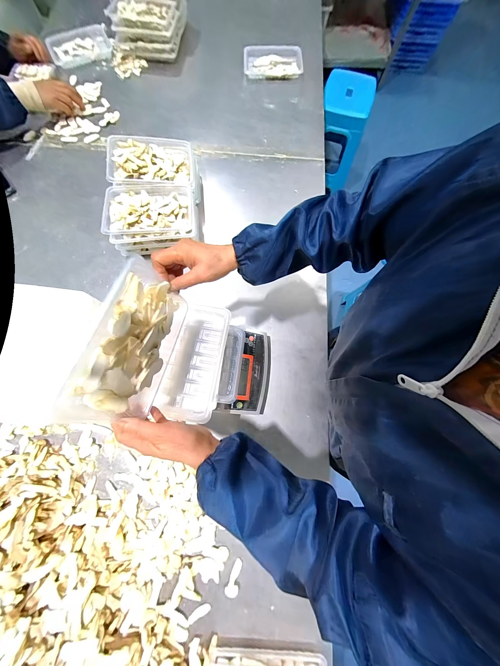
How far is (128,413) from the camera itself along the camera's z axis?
12.43 inches

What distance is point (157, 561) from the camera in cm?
42.0

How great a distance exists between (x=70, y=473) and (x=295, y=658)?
0.55 m

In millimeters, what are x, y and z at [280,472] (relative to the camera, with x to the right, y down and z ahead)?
(43, 197, 304)

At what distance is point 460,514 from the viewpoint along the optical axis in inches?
5.51

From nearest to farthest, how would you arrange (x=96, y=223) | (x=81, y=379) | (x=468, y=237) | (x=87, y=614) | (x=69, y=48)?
(x=468, y=237) → (x=81, y=379) → (x=87, y=614) → (x=96, y=223) → (x=69, y=48)

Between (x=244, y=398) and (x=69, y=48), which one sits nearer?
(x=244, y=398)

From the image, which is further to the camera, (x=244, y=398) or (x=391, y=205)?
(x=244, y=398)

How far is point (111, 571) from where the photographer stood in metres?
0.40

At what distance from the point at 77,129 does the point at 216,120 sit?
0.45 meters

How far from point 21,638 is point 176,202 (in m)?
0.83

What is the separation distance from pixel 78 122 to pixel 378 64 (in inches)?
82.65

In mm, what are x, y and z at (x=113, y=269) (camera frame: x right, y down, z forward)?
(-372, -173, 592)

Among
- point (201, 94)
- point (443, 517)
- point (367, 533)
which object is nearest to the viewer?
point (443, 517)

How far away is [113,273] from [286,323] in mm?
489

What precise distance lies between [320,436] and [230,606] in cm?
36.0

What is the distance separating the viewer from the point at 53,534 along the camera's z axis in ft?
1.35

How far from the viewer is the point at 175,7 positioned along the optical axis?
756mm

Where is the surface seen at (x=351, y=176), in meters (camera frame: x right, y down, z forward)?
(0.727, -1.116, 1.544)

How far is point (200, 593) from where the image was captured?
1.385ft

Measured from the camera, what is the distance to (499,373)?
0.15 meters

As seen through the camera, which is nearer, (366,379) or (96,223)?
(366,379)

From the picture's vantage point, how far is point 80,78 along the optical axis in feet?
2.53
